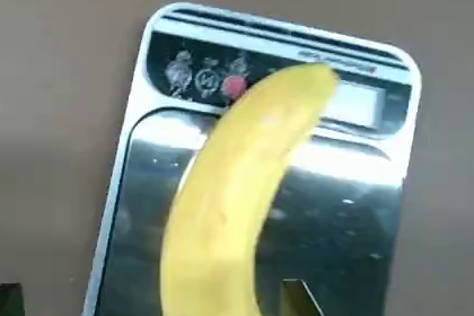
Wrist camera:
Q1. sideways move needed to align with the banana at (228, 219), in m?
A1. Right by 0.029 metres

Q2. how far the scale at (155, 199) from gripper fingers
[m]
A2. 0.070 metres

Q3. Would the jaws have to travel up or down in the wrist-cam image to be aimed directly at the banana at (228, 219)?
A3. Up

Q4. Determine the axial distance between the fingertips and the banana at (228, 219). [m]
A4. 0.034 metres

